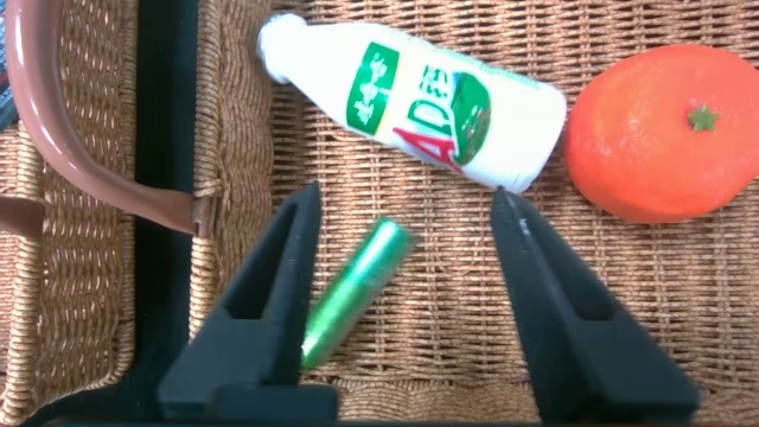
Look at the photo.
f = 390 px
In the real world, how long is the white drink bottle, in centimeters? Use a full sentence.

Along its longest axis, the white drink bottle measures 14.8 cm.

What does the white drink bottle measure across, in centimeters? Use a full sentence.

The estimated width of the white drink bottle is 4.7 cm.

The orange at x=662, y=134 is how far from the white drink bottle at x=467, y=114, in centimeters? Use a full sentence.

The direct distance between the white drink bottle at x=467, y=114 and the orange at x=662, y=134 works out to 7.4 cm.

